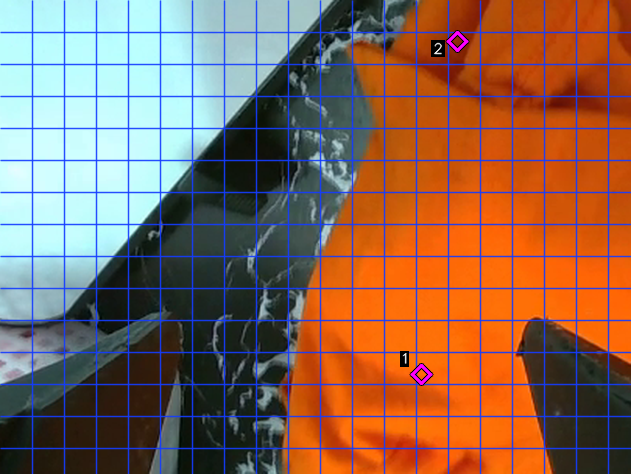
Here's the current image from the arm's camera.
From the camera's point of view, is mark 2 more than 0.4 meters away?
no
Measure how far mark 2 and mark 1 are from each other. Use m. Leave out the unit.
0.12
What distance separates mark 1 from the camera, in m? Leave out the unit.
0.23
